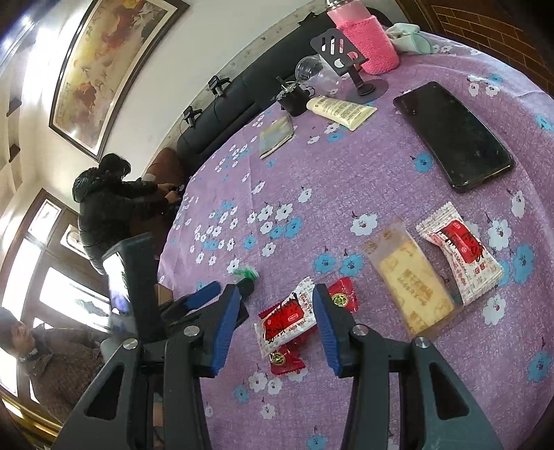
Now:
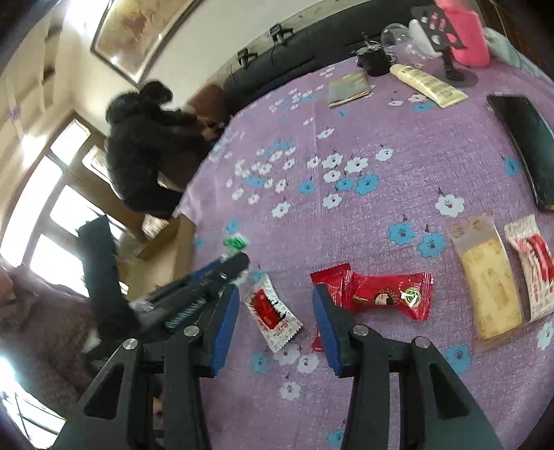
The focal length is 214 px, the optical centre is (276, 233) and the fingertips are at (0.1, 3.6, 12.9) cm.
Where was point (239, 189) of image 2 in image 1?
[200, 253]
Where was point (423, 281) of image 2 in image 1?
[349, 298]
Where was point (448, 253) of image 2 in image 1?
[367, 269]
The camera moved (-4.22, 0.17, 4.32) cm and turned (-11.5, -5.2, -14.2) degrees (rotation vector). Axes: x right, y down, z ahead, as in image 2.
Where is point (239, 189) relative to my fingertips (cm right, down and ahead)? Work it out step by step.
Same point in image 1: (200, 253)
Lens distortion: too large to triangulate
Depth ≈ 35.2 cm
Right of the camera ≈ -6.3 cm
Down from the camera ≈ -7.5 cm
From the fingertips = (right, down, depth) − fingertips = (-6.3, -7.5, 35.2) − (0.1, 3.6, 12.9) = (-6.4, -11.1, 22.3) cm
If I closed now, would that point be between the fingertips? no
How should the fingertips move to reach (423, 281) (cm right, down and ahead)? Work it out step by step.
Same point in image 1: (349, 298)
Lens distortion: too large to triangulate
Depth ≈ 11.5 cm
Right of the camera ≈ 9.8 cm
Down from the camera ≈ 3.2 cm
From the fingertips = (right, down, depth) − fingertips = (9.8, 3.2, 11.5) − (0.1, 3.6, 12.9) = (9.7, -0.4, -1.4) cm
If I closed now, would that point be between the fingertips? no
